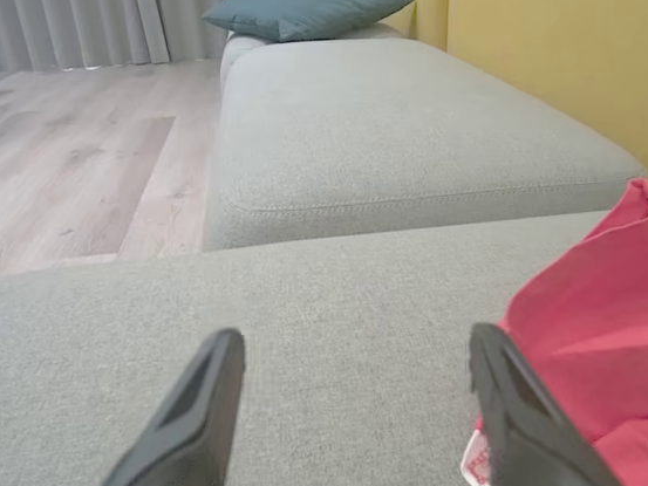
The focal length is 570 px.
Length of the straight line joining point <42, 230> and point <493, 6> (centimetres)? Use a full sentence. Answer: Point <42, 230> and point <493, 6> are 118.1cm apart.
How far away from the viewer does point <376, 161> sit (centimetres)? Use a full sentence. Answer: In this image, the depth of point <376, 161> is roughly 69.8cm.
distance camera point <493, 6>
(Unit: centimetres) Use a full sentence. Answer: From where the picture was taken, point <493, 6> is about 127.1cm away.
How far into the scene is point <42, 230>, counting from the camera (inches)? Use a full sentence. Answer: Point <42, 230> is at a depth of 57.0in.
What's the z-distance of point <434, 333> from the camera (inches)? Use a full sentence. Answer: From where the picture was taken, point <434, 333> is about 13.0in away.
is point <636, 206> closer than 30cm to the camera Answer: yes
